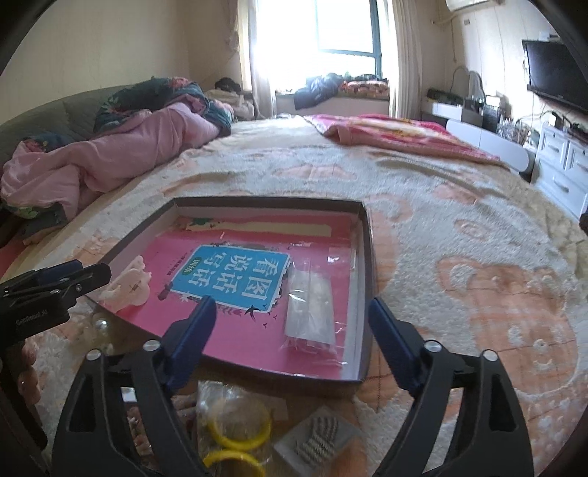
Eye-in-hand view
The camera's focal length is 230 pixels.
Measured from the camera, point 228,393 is 10 cm away.
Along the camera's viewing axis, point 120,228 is 36 cm out.
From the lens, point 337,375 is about 14 cm away.
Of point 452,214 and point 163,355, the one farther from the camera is point 452,214.
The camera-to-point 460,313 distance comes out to 16 cm.
